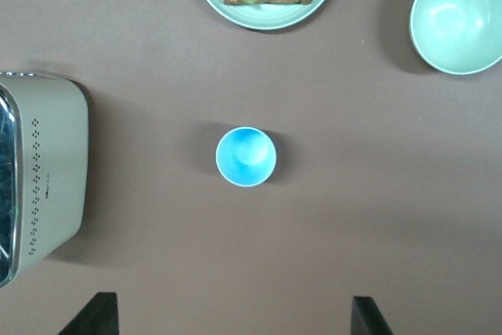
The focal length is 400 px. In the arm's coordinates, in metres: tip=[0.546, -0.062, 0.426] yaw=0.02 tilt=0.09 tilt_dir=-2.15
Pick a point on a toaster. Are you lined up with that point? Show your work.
Toaster: pixel (9, 129)
Spot straight below the gripper: (267, 165)
Error right in the image: about -0.265 m
Error up in the image: about 0.065 m
Image right, in the arm's axes = (cos(yaw), sin(yaw)) = (cos(0.02), sin(0.02)) = (1.000, 0.020)
Image up, in the arm's axes = (-sin(yaw), cos(yaw)) = (-0.020, 1.000)
Move = error right * image right + error up * image up = -0.265 * (1.000, 0.020) + 0.065 * (-0.020, 1.000) = (-0.266, 0.060) m
Goal = tip + move = (0.546, -0.062) + (-0.266, 0.060) = (0.280, -0.002) m
Length of the move = sqrt((-0.266)^2 + 0.060^2) = 0.273 m
Lined up (within 0.02 m)? 0.273 >= 0.02, so no
